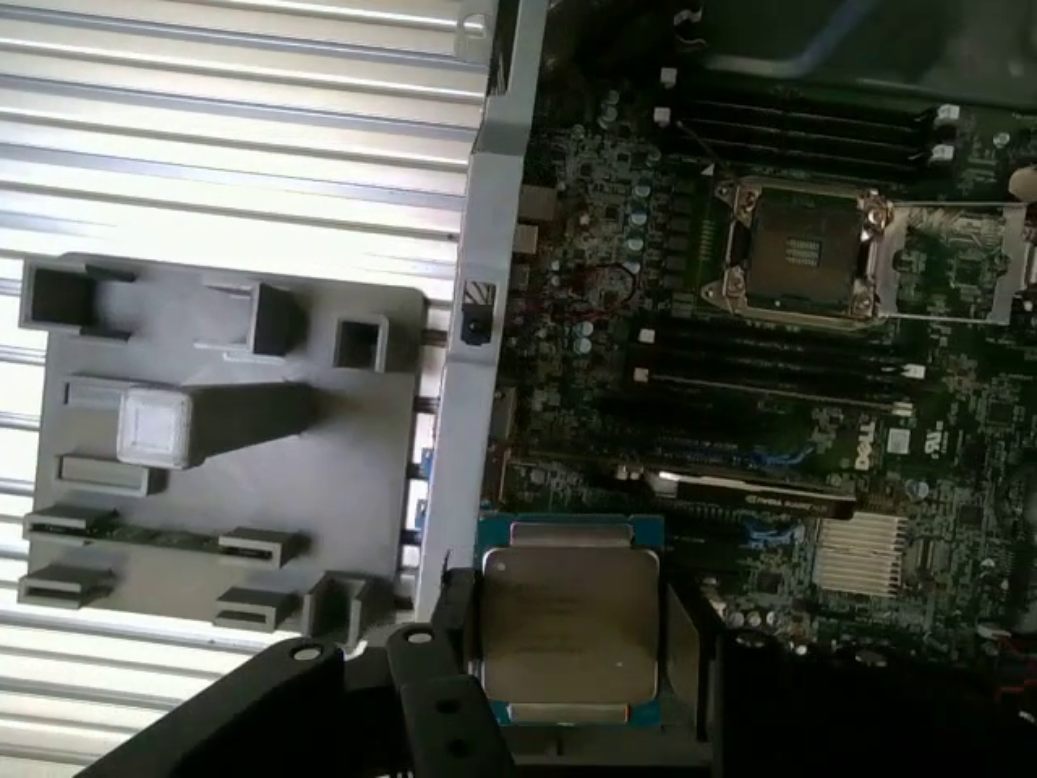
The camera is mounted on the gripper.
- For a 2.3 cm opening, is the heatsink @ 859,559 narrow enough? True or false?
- False.
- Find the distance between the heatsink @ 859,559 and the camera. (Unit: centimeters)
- 34.9 cm from the camera.
